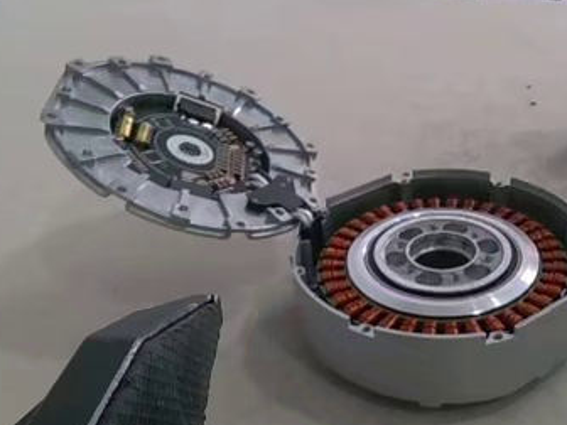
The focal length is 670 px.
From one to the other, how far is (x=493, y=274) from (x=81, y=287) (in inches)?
5.68

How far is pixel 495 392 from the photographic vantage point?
16.5cm

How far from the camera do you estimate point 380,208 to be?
0.225 metres

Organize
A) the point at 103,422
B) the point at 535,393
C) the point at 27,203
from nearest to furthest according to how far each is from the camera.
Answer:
the point at 103,422, the point at 535,393, the point at 27,203

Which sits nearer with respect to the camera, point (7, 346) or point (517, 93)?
point (7, 346)

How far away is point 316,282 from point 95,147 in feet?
0.243

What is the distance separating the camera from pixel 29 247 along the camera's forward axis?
271 millimetres

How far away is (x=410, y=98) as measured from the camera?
1.212 feet

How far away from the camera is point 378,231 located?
210 millimetres

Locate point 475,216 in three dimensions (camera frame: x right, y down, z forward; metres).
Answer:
(0.063, 0.001, 0.211)

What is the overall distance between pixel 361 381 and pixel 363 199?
0.070 metres

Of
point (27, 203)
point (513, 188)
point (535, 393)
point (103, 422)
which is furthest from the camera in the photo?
point (27, 203)

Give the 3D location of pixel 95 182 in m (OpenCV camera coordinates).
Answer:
(-0.050, -0.008, 0.186)

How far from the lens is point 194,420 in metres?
0.093

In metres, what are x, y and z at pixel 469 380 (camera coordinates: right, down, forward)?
(0.048, 0.043, 0.162)

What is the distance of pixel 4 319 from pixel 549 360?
0.580 ft

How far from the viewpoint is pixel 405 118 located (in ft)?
1.131

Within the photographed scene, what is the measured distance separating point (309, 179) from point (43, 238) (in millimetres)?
116

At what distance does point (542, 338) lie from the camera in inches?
6.42

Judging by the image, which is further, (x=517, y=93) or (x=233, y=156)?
(x=517, y=93)

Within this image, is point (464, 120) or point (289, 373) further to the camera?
point (464, 120)

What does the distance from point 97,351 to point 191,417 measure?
2.1 centimetres

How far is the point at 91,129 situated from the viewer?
0.669 feet
